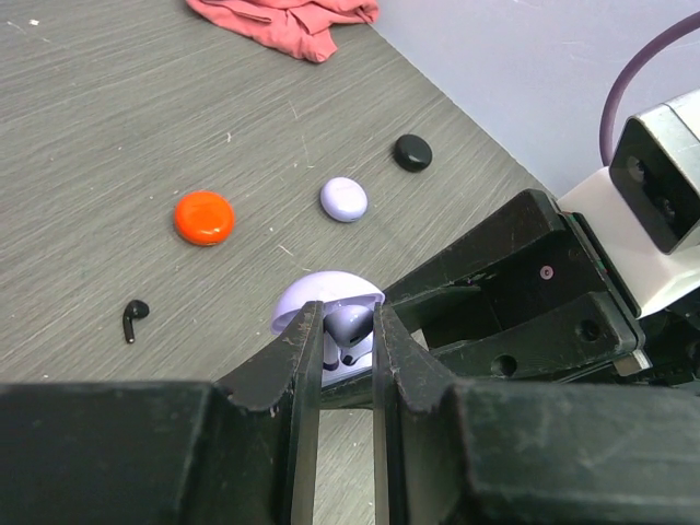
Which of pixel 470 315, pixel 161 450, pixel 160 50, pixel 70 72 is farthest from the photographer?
pixel 160 50

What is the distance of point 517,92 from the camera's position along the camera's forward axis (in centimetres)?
60.3

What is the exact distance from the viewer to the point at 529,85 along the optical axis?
590mm

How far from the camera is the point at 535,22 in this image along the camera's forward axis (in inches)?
21.38

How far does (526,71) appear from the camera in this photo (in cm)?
58.1

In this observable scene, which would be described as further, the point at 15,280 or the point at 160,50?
the point at 160,50

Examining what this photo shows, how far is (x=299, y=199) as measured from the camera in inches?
17.03

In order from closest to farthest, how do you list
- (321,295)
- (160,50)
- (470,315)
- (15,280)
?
(321,295)
(470,315)
(15,280)
(160,50)

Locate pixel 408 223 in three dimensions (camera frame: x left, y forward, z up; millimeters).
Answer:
(-64, 475, 45)

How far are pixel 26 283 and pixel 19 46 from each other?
9.48 inches

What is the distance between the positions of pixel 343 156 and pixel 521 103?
0.301m

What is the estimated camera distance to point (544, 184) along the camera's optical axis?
2.124 feet

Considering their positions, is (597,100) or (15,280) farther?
(597,100)

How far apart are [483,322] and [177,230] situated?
0.275 m

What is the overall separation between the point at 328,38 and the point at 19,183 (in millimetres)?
402

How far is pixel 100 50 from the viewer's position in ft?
1.385

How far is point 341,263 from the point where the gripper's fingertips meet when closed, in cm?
26.9

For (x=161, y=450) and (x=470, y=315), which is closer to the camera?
(x=161, y=450)

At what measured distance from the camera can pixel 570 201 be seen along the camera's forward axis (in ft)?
0.604

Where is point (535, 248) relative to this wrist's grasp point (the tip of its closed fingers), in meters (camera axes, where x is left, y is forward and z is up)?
(-0.078, 0.025, 0.023)

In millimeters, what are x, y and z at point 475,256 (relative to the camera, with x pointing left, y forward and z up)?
(-53, 181, 3)

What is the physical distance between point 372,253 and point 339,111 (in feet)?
0.639

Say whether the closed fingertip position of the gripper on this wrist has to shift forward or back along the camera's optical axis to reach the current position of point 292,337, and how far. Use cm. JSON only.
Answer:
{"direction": "back", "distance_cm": 4.0}

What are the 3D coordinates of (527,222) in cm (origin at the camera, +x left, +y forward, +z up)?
(-7.1, 17.1, 1.7)

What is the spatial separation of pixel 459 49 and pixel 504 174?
197 mm

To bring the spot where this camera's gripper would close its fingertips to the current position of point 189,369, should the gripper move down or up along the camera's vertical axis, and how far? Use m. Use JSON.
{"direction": "down", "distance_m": 0.062}

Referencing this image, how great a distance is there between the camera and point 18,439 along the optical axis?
0.032 m
